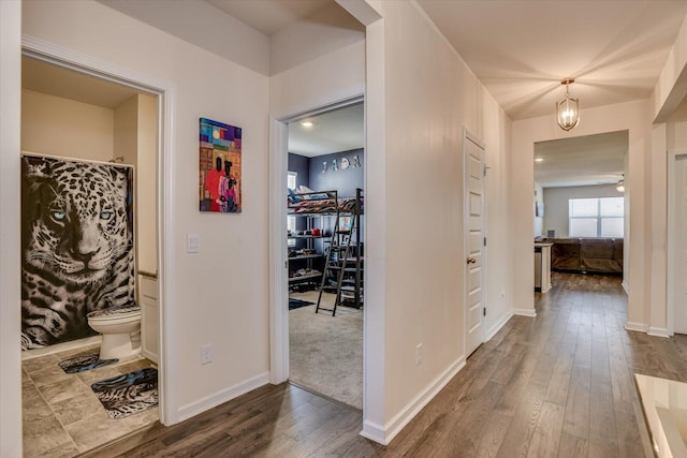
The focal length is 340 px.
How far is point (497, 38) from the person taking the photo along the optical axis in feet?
8.68

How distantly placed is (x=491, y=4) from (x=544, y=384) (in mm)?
2712

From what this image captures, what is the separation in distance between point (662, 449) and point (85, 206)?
4335 mm

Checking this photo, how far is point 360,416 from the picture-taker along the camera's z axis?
2.16 meters

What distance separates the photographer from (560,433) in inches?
77.8

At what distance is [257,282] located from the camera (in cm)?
257

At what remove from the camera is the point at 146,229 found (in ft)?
11.4

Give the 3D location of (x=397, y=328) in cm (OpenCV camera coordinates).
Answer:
(32, 59, 204)

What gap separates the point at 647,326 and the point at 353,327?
329cm

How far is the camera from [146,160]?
11.2 ft

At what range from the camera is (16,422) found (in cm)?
88

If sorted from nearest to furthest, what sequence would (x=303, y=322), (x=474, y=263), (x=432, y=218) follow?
(x=432, y=218)
(x=474, y=263)
(x=303, y=322)

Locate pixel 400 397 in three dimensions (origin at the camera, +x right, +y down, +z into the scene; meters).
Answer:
(0.34, 1.01, 2.06)

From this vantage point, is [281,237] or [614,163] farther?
[614,163]

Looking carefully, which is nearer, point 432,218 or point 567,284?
point 432,218

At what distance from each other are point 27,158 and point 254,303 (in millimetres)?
2600

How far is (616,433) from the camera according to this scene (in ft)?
6.45

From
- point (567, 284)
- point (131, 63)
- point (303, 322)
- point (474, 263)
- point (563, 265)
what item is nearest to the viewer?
point (131, 63)

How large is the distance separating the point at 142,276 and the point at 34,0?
86.9 inches

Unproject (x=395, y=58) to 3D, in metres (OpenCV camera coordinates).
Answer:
(0.31, -1.01, 2.04)

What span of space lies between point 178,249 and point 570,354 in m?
3.44

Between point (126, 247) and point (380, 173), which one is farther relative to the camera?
point (126, 247)

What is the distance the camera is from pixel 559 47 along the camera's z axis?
9.11ft
